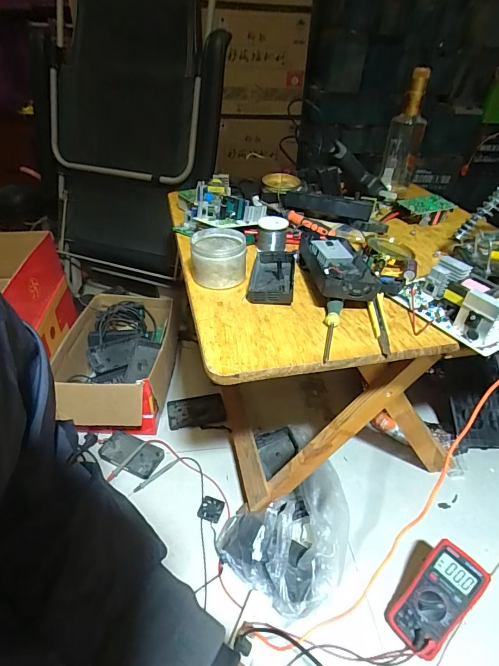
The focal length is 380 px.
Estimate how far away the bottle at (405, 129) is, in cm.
81.3
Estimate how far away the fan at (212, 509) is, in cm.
86.9
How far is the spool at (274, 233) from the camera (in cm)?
66.7
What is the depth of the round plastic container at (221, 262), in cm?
58.8
